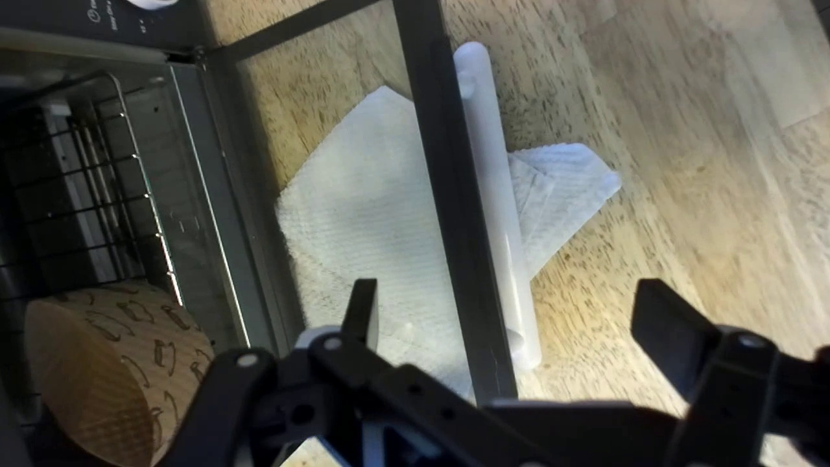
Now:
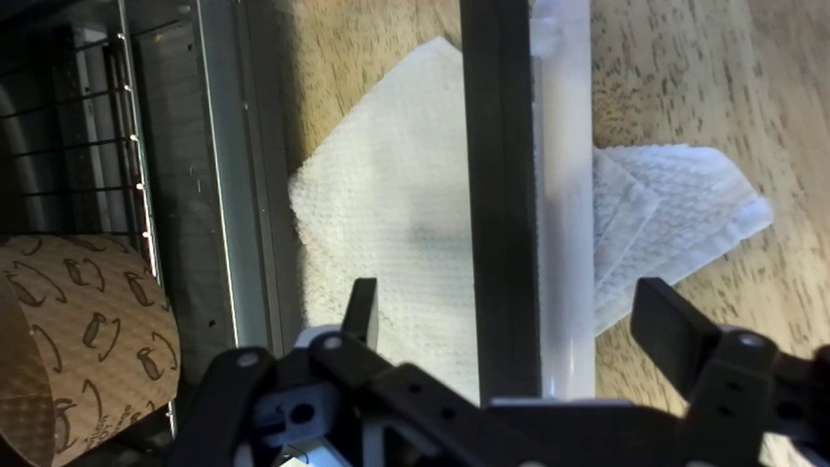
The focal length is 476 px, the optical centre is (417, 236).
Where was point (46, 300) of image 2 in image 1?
[121, 336]
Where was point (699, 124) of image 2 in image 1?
[569, 128]
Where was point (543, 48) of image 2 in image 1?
[467, 92]
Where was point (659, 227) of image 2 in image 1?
[557, 200]
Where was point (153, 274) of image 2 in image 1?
[180, 303]
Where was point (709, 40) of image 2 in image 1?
[566, 74]
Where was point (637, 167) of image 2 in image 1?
[536, 162]
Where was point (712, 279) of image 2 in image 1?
[594, 228]
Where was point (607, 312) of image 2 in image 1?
[533, 263]
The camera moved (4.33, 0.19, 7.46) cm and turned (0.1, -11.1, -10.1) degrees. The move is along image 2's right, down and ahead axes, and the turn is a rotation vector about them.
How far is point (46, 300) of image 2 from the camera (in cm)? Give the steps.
Same point in image 1: (121, 336)
Lens distortion: small
With the camera's turn undone = (121, 336) rotated by (-0.1, 11.1, 10.1) degrees = (225, 287)
Disparity in x = 225 − 46 = 179 px
Pixels from centre = 225 − 417 = -192 px
Depth = (focal length × move right − pixels from centre × move ahead) / disparity = (476 × 4.33 − (-192) × 7.46) / 179 = (2061.08 − (-1432.32)) / 179 = 3493.4 / 179 = 19.5 cm
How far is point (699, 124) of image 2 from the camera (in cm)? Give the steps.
Same point in image 1: (569, 128)
Lens distortion: small
With the camera's turn undone = (569, 128) rotated by (-0.1, 11.1, 10.1) degrees = (697, 159)
Disparity in y = 159 − 124 = 35 px
Pixels from centre = 159 − 236 = -77 px
Depth = (focal length × move down − pixels from centre × move ahead) / disparity = (476 × 0.19 − (-77) × 7.46) / 35 = (90.44 − (-574.42)) / 35 = 664.86 / 35 = 19.0 cm
